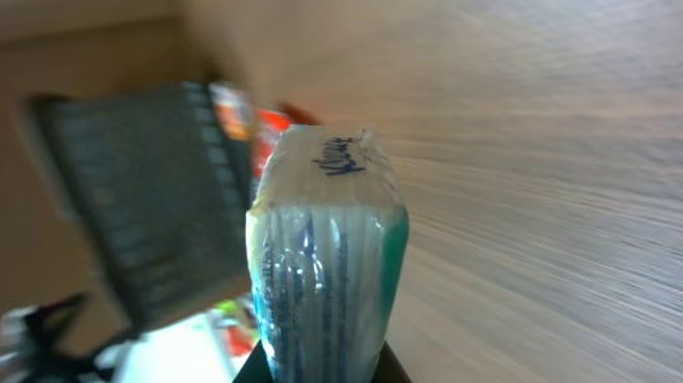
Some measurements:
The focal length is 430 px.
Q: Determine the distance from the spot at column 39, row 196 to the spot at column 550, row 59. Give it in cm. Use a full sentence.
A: In the real scene, the spot at column 39, row 196 and the spot at column 550, row 59 are separated by 101.6 centimeters, point to point.
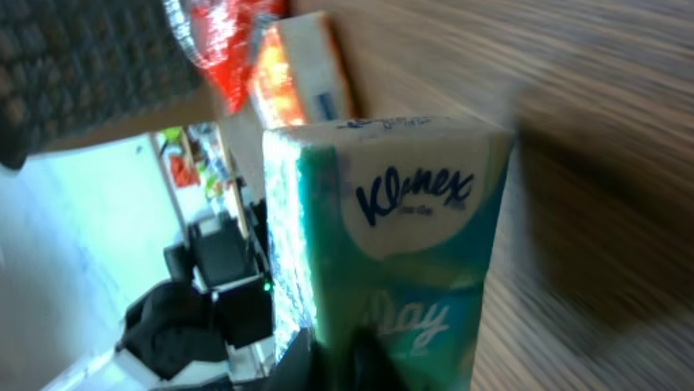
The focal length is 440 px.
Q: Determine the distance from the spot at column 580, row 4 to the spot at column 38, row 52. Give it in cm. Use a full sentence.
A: In the real scene, the spot at column 580, row 4 and the spot at column 38, row 52 are separated by 53.0 centimeters, point to point.
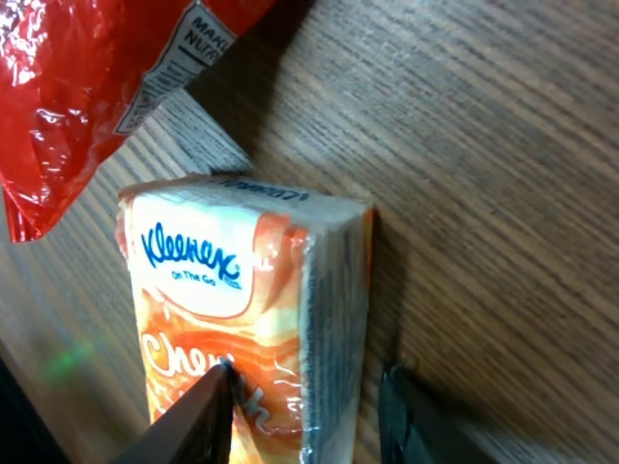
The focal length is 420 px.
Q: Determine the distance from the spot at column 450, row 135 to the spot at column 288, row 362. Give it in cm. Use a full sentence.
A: In the real scene, the spot at column 450, row 135 and the spot at column 288, row 362 are separated by 5.1 centimeters, point to point.
